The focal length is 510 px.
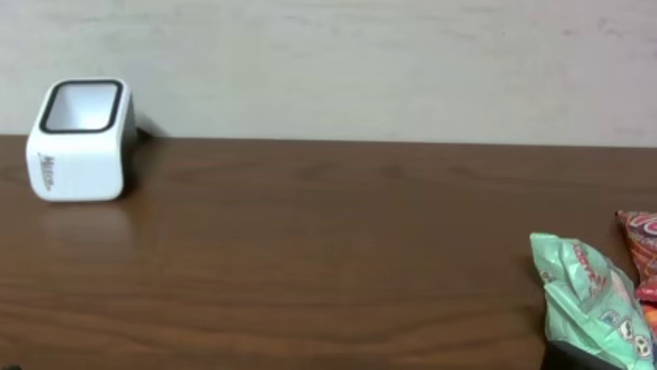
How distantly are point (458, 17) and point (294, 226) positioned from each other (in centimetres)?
28.4

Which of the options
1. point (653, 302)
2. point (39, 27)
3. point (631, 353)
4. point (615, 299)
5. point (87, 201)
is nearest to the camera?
point (631, 353)

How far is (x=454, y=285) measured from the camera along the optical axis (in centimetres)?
39.0

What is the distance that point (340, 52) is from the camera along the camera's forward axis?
559 mm

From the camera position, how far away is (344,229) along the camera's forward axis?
0.45 meters

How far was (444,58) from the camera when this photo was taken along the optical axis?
569 mm

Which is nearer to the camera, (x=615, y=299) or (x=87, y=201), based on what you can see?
(x=615, y=299)

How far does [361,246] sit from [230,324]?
138 millimetres

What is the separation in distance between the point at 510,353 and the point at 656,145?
0.42 meters

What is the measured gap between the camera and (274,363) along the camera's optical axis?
30.7 cm

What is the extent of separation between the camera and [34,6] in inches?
20.48

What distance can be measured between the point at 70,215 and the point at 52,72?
21.0 centimetres

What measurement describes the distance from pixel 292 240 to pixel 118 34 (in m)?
0.31

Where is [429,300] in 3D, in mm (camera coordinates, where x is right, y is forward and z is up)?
(72, 371, -84)

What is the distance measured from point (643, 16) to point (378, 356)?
0.47m

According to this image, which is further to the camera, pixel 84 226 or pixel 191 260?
pixel 84 226

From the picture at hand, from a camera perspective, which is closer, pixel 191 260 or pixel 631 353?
pixel 631 353

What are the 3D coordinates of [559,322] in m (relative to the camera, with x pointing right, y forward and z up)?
(0.136, 0.311, -0.082)

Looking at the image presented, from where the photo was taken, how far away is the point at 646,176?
22.68 inches

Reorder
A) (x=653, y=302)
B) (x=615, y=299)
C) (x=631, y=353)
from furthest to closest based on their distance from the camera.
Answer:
(x=653, y=302)
(x=615, y=299)
(x=631, y=353)

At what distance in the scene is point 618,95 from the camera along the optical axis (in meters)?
0.60

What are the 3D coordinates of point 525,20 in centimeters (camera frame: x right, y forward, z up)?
(20.1, 55.6, 16.8)

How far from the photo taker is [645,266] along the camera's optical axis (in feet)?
1.33
